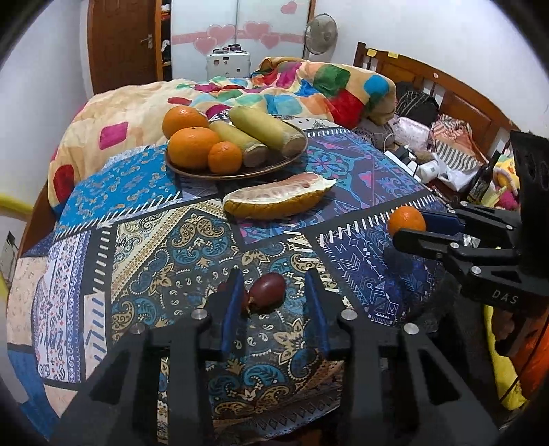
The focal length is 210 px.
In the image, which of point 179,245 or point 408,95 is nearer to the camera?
point 179,245

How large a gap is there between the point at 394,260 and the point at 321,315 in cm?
11.8

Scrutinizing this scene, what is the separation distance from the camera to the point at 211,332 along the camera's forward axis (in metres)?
0.070

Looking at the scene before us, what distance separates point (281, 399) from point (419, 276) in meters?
0.153

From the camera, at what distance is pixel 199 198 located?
0.211 metres

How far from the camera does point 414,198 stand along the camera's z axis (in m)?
0.235

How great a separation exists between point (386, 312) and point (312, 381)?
0.074 m

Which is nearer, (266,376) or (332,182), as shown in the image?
(266,376)

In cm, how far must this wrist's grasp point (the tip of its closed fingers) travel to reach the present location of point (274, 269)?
2.6

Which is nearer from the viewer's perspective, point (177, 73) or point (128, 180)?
point (128, 180)

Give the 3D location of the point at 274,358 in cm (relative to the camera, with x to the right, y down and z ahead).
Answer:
(-0.1, 8.2, 10.7)

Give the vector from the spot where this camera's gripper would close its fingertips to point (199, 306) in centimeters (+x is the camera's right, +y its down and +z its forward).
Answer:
(-5.3, 2.5, 0.1)

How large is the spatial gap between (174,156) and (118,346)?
8.09 inches

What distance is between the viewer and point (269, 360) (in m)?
0.106

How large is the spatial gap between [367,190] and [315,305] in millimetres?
191

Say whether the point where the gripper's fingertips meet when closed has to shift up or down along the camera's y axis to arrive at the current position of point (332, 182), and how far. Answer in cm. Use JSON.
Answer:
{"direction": "up", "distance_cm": 7.6}

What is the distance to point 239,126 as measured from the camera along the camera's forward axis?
0.825ft

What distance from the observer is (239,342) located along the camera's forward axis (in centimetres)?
11.5

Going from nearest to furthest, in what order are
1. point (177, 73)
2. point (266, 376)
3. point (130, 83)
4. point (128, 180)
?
point (266, 376), point (128, 180), point (177, 73), point (130, 83)

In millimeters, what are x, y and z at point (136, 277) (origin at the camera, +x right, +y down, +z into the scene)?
(-113, 46, 140)

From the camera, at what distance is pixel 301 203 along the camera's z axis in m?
0.187

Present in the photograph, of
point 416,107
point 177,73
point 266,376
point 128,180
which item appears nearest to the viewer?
point 266,376

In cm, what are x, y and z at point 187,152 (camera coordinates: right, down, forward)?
(-9.4, -7.3, 20.4)

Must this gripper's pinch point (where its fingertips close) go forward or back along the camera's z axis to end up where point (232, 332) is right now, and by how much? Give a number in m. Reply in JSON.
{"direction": "back", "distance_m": 0.055}

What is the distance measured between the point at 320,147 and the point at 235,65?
1.581 m

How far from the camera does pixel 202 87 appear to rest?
784mm

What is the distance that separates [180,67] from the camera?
4.602 ft
